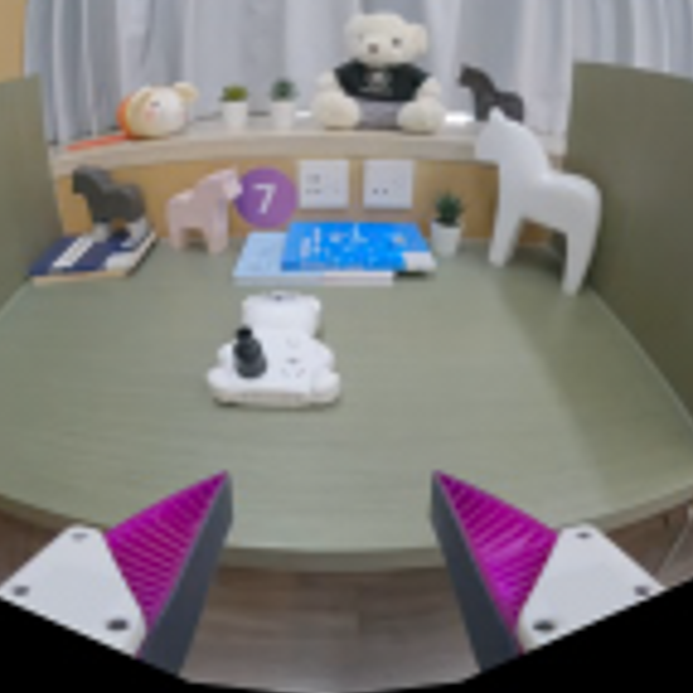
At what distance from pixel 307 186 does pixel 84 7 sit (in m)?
0.944

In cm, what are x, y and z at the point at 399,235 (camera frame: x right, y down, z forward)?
(9.4, -19.3, 71.9)

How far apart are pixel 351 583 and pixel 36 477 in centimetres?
85.6

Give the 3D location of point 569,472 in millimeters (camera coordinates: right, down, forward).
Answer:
(216, 125, 357)

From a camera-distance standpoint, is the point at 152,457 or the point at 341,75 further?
the point at 341,75

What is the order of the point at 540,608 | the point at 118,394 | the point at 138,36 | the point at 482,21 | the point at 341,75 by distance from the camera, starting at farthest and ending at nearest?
the point at 482,21
the point at 138,36
the point at 341,75
the point at 118,394
the point at 540,608

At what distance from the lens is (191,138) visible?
687 mm

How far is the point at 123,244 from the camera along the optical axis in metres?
0.675

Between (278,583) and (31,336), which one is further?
(278,583)

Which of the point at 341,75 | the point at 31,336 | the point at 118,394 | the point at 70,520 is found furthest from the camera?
the point at 341,75

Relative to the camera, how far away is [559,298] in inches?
24.58

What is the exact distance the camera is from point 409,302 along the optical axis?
1.971 ft

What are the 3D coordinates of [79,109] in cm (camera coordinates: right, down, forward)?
(-81.0, -71.1, 94.6)

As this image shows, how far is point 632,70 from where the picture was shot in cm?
40.7

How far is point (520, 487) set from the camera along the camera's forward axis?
350 mm

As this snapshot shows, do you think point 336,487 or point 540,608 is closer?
point 540,608

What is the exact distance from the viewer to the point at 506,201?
64.2 centimetres

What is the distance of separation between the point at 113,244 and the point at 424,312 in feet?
1.848

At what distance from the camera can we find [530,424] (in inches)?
16.21

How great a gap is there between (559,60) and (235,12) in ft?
3.158

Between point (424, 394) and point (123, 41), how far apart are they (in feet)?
3.633

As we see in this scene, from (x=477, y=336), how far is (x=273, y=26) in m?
1.001

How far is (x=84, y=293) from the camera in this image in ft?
1.979
